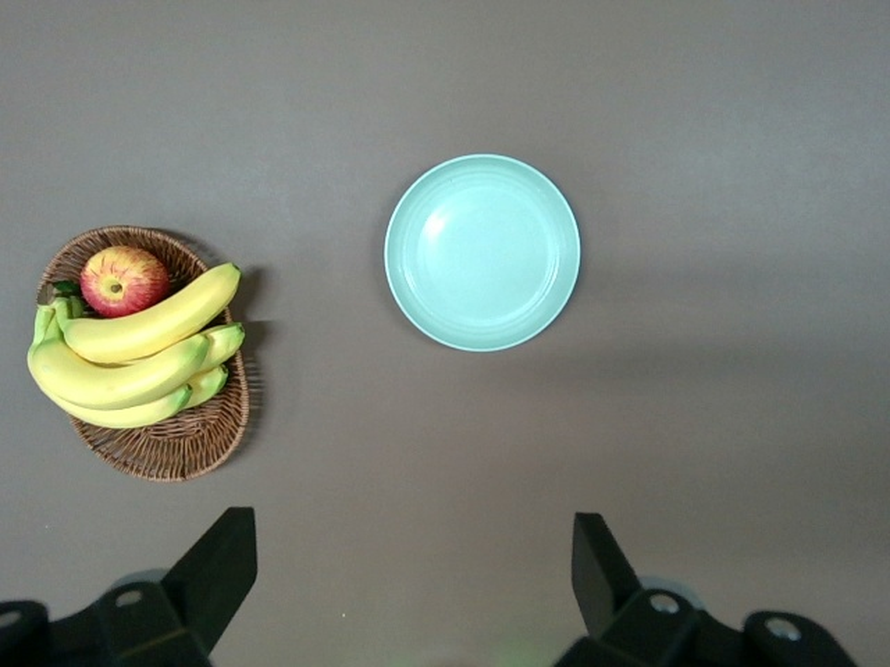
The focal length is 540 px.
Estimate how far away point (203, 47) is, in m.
0.533
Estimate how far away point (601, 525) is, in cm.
13.9
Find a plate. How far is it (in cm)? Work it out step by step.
Location: (483, 243)
Edge pixels: (481, 154), (481, 350)
Span in pixels = 350 - 154 = 196 px
Actual span: about 19.9 cm
Distance = focal length * actual span / span in pixels = 540 * 19.9 / 196 = 54.8 cm
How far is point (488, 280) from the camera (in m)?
0.569
